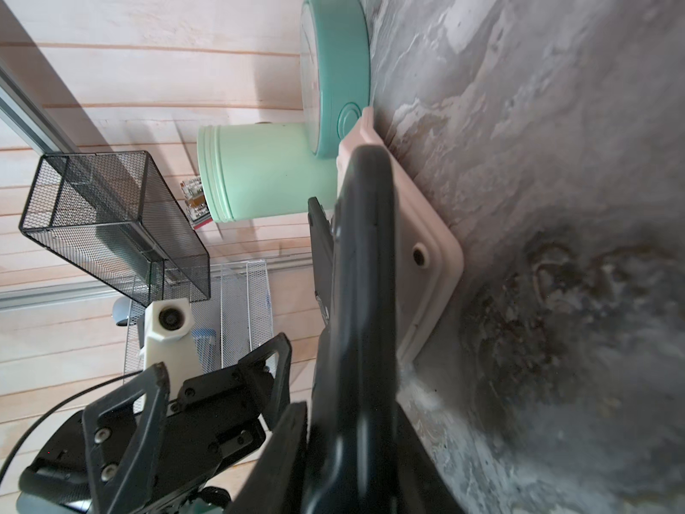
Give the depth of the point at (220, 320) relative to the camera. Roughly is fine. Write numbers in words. Seventy centimetres.
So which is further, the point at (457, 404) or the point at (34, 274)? The point at (34, 274).
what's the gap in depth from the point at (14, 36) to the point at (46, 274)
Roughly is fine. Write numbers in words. Forty centimetres.
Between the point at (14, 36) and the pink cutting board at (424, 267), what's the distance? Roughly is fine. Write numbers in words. Fifty centimetres.
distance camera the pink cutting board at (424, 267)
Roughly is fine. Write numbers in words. Fourteen centimetres.
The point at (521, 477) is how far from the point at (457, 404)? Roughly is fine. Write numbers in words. Four centimetres.
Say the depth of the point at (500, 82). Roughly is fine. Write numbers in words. Ten centimetres.
